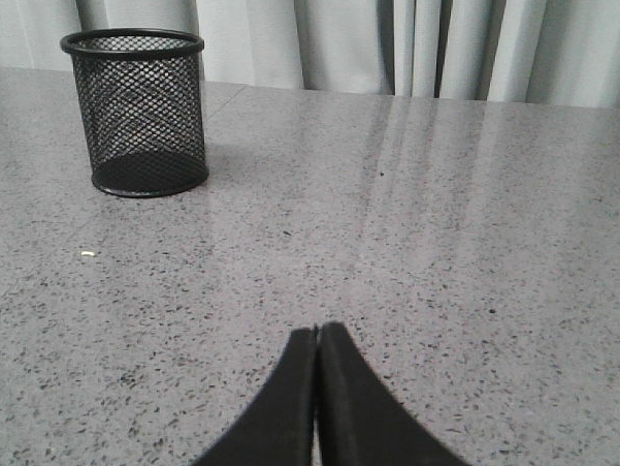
Pick the nearer of the spot at (567, 214) and the spot at (282, 312). the spot at (282, 312)
Work out whether the spot at (574, 178) or the spot at (147, 18) is the more distant one. the spot at (147, 18)
From where this photo was taken, how far away is the spot at (304, 143)? In cm, please. Roughly is fine. approximately 46 centimetres
From the camera, how far is the spot at (210, 9)? In cm, please. Roughly is fine. approximately 60 centimetres
distance camera the spot at (249, 90)
In cm, please. Roughly is fine. approximately 61 centimetres
